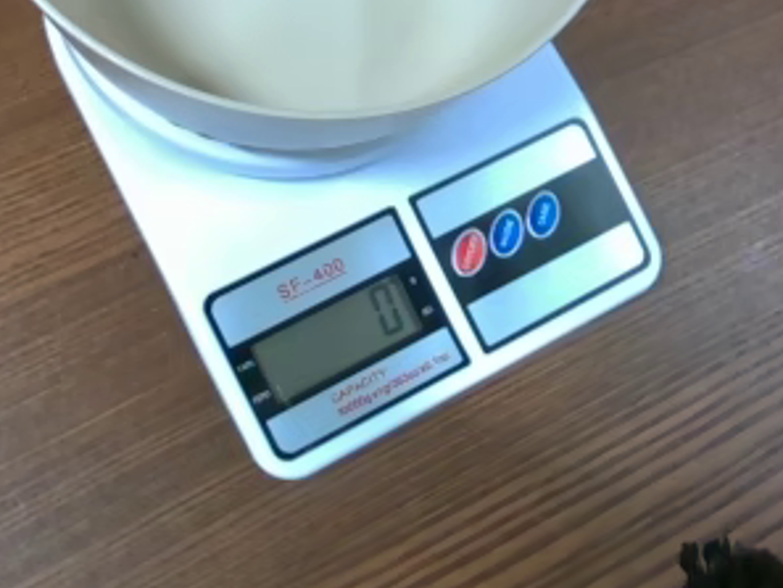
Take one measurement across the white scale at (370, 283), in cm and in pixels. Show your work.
True size ≈ 14.9 cm
Edge pixels: (157, 262), (560, 60)
Size in pixels = √((560 − 157)² + (262 − 60)²) = 451 px
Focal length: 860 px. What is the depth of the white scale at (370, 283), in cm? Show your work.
Distance from the camera = focal length × true size ÷ size in pixels = 860 × 14.9 ÷ 451 = 28.4 cm
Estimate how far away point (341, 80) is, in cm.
26.1
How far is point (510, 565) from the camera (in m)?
0.28
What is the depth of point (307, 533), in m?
0.27
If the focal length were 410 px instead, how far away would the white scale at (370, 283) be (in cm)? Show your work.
Distance from the camera = focal length × true size ÷ size in pixels = 410 × 14.9 ÷ 451 = 13.5 cm
